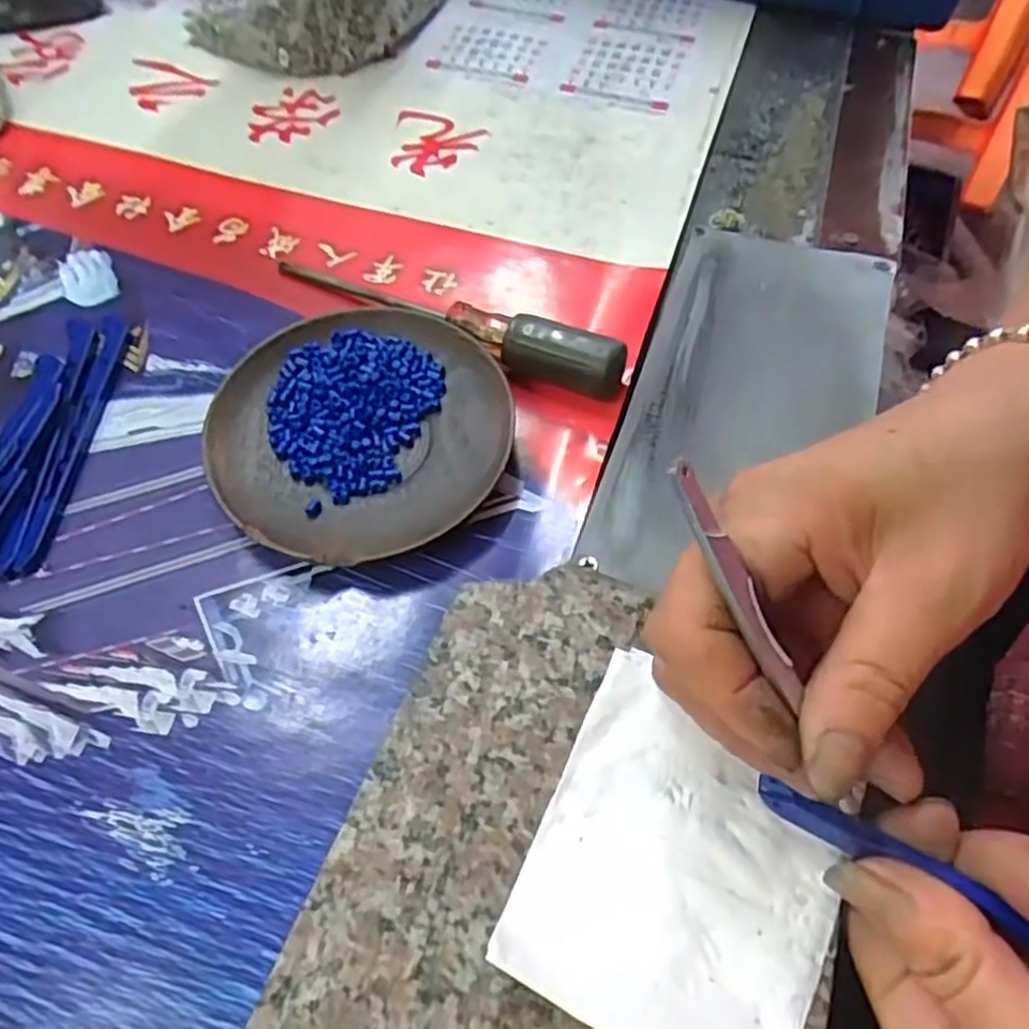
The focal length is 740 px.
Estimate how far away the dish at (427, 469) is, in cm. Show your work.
Edges: (202, 436), (514, 436)
Actual size across the view ≈ 12.2 cm
Size in the image = 514 - 202 = 312 px
Distance from the camera = focal length * actual size / size in the image = 740 * 12.2 / 312 = 28.9 cm
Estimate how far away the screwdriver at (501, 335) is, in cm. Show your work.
Edges: (282, 273), (628, 356)
Actual size across the view ≈ 15.1 cm
Size in the image = sqrt((628 - 282)^2 + (356 - 273)^2) = 356 px
Distance from the camera = focal length * actual size / size in the image = 740 * 15.1 / 356 = 31.4 cm
